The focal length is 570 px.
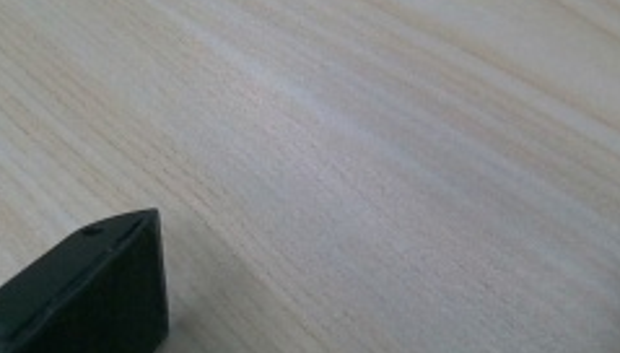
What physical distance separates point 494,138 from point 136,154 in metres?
0.073

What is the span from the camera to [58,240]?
11.0cm

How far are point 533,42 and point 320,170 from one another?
5.8 cm

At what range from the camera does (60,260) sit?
0.068 meters

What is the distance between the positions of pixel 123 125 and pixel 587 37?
0.344 feet

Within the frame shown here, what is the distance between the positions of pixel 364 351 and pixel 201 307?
0.030 metres

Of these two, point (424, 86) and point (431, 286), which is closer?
point (431, 286)

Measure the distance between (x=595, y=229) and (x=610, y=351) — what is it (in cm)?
2.3

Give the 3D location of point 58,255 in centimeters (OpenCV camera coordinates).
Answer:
(-2.9, 0.9, 7.0)

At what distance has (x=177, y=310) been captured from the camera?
0.336 feet

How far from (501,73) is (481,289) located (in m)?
0.050

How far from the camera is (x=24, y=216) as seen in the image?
0.377ft

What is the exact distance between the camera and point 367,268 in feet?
0.337

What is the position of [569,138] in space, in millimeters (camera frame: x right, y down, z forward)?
(54, -8, 112)

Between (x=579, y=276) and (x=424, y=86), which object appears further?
(x=424, y=86)

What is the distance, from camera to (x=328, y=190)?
0.111 meters

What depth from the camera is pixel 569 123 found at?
0.373 feet

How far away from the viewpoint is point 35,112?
127 mm

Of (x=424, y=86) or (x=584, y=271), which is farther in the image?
(x=424, y=86)

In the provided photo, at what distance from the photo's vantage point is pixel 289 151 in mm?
117

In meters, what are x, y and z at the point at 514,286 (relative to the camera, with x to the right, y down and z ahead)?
(0.037, 0.020, 0.098)
